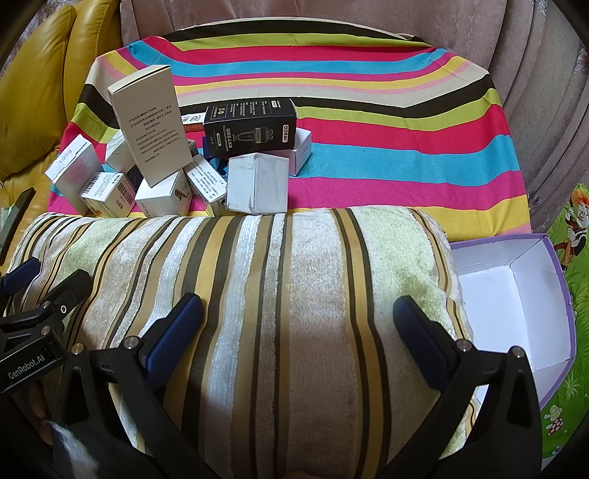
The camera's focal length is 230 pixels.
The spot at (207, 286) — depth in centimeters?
about 10.4 centimetres
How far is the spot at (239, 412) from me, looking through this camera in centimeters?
about 6.0 centimetres
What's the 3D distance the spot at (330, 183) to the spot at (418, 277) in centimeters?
about 15.0 centimetres
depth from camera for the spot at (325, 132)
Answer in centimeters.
about 29.1 centimetres
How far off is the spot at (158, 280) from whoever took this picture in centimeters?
about 10.4 centimetres
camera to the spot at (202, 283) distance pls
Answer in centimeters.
about 10.4 centimetres
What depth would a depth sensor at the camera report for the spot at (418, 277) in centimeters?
about 10.6 centimetres
